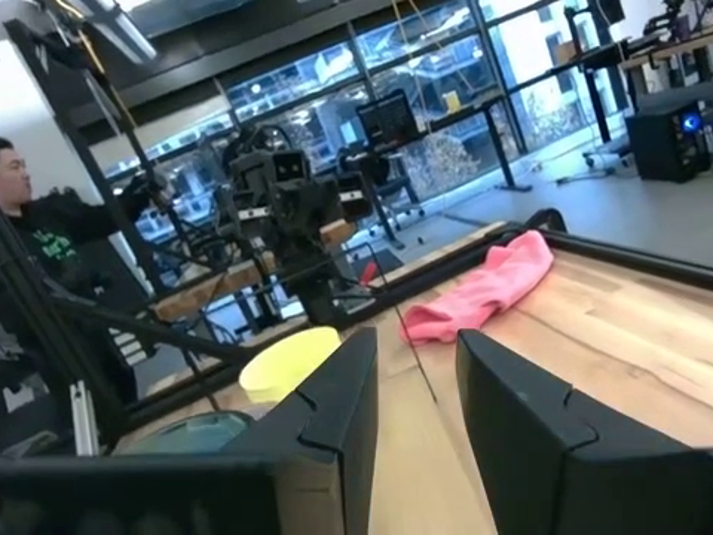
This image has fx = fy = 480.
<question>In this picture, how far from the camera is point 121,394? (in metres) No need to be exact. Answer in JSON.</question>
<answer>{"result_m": 0.79}</answer>
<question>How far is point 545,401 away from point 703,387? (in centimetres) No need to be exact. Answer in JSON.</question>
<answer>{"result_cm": 38}</answer>
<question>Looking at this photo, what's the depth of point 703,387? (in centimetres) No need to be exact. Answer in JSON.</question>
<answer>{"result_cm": 36}</answer>
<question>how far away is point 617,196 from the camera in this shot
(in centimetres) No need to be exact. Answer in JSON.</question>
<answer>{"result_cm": 333}</answer>
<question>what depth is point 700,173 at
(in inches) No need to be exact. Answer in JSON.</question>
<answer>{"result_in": 122}</answer>
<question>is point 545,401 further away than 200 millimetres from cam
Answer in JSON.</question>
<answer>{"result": false}</answer>
